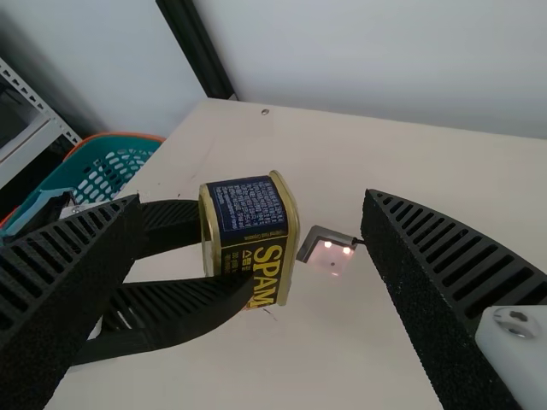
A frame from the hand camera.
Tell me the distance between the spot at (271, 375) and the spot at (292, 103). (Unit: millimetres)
About 476 mm.
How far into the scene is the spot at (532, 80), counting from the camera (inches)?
The spot at (532, 80) sits about 15.6 in away.
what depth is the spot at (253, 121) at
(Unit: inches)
It's roughly 23.8 in from the lens.
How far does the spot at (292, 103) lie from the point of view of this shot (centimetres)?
Maybe 64.1 cm.
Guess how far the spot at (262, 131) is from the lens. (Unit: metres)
Around 0.581 m.
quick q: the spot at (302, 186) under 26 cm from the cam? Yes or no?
no
